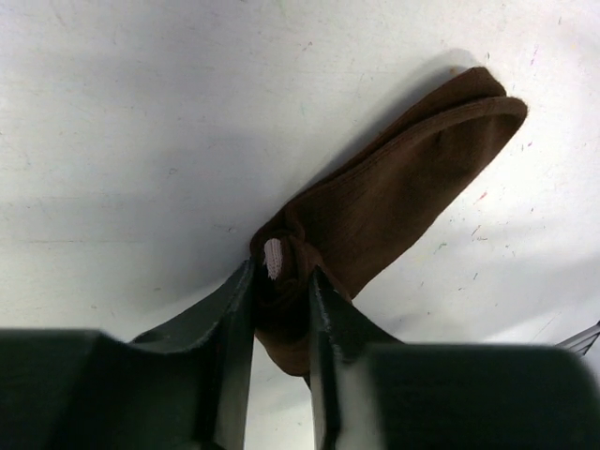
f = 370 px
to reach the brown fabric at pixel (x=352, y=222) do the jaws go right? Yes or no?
yes
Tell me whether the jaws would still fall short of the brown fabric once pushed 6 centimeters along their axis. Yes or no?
no
